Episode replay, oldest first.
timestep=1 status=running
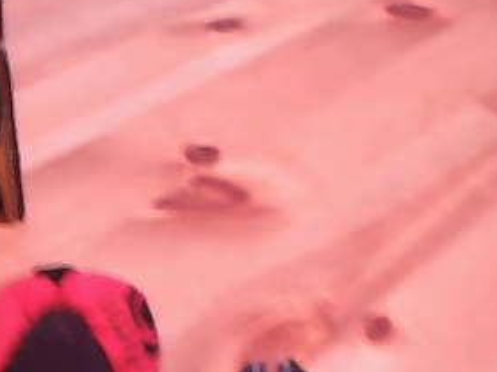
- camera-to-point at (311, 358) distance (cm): 26.8
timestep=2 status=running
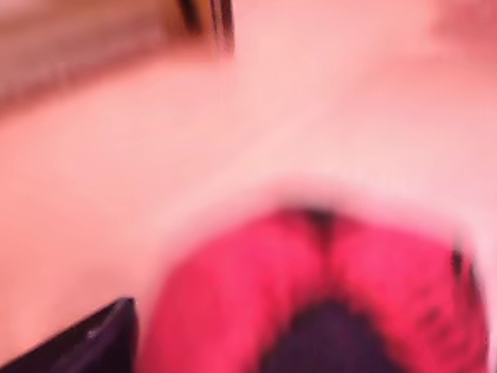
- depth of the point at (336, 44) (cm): 15.6
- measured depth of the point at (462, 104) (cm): 14.9
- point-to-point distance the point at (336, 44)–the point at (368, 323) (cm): 7.3
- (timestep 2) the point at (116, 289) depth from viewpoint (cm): 13.9
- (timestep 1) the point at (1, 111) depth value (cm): 26.3
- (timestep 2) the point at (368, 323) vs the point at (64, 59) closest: point at (368, 323)
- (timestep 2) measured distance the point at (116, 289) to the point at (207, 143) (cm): 3.2
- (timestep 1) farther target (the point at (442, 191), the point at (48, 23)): point at (48, 23)
